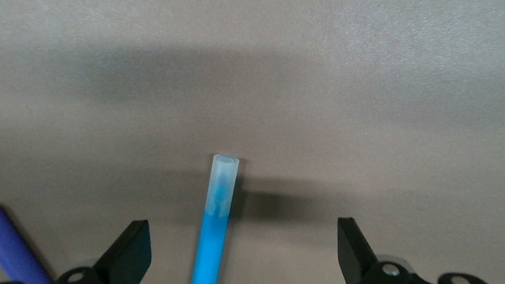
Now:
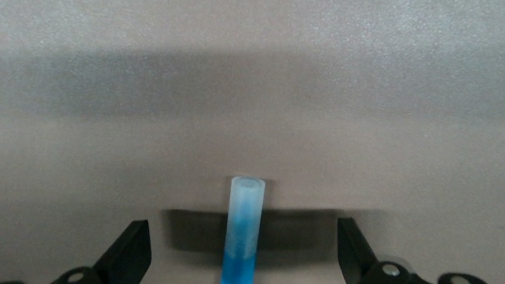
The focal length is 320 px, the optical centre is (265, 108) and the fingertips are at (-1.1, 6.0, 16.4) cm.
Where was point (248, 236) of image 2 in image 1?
[223, 200]
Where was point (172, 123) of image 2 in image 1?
[171, 109]
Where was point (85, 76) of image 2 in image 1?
[106, 68]
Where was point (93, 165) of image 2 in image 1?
[107, 138]
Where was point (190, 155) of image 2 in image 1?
[183, 135]
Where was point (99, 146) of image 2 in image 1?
[113, 123]
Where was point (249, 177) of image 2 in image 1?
[228, 155]
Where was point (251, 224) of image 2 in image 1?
[226, 191]
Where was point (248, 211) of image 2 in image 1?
[225, 180]
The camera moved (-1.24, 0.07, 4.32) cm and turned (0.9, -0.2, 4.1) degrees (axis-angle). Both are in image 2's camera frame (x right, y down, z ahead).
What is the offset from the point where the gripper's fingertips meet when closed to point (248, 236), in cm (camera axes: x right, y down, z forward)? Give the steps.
Match in image 1: (223, 200)
Lens distortion: small
With the camera's turn undone = (223, 200) rotated by (-0.9, 0.2, -4.1) degrees = (231, 208)
Disparity in y = 208 - 236 = -28 px
Pixels from centre = 208 - 108 = 100 px
Depth = (focal length * move down - pixels from centre * move ahead) / disparity = (320 * 0.07 - 100 * 4.32) / (-28) = (22.4 - 432) / (-28) = -409.6 / (-28) = 14.6 cm
Right of the camera = (x - centre x) * depth / focal length = (248 - 265) * 14.6 / 320 = -0.8 cm
Down from the camera = (y - centre y) * depth / focal length = (236 - 108) * 14.6 / 320 = 5.8 cm
From the fingertips = (right, down, depth) - fingertips = (-0.8, 5.8, 14.6) - (-1.1, 6.0, 16.4) = (0.3, -0.2, -1.8) cm
Would closing now pinch that exact spot? yes
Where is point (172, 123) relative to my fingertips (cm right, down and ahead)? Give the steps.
Match in image 1: (171, 109)
Lens distortion: small
With the camera's turn undone = (171, 109) rotated by (-0.9, 0.2, -4.1) degrees = (173, 121)
Disparity in y = 121 - 123 = -2 px, too small to triangulate
Depth: about 14.6 cm
Right of the camera = (x - centre x) * depth / focal length = (172 - 265) * 14.6 / 320 = -4.2 cm
Down from the camera = (y - centre y) * depth / focal length = (123 - 108) * 14.6 / 320 = 0.7 cm
From the fingertips = (right, down, depth) - fingertips = (-4.2, 0.7, 14.6) - (-1.1, 6.0, 16.4) = (-3.1, -5.3, -1.8) cm
Would closing now pinch that exact spot? no
